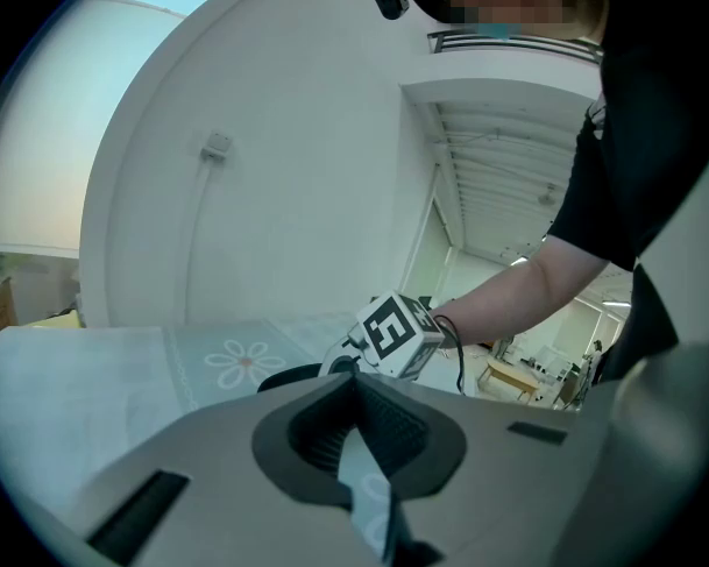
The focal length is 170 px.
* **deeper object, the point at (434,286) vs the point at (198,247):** point at (434,286)
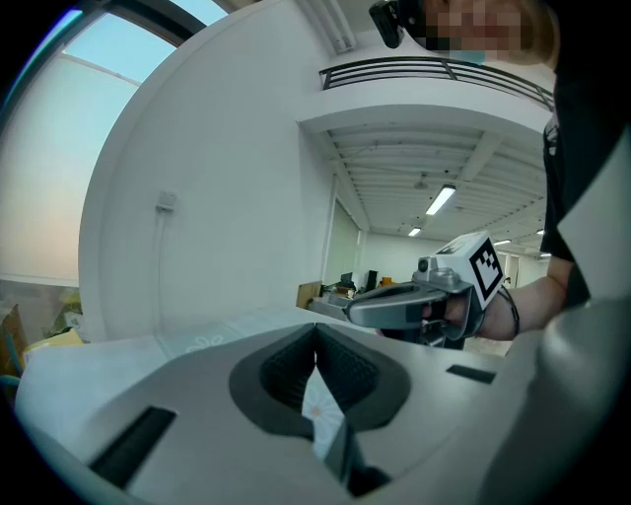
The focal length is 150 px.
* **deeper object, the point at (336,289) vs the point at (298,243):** point at (336,289)
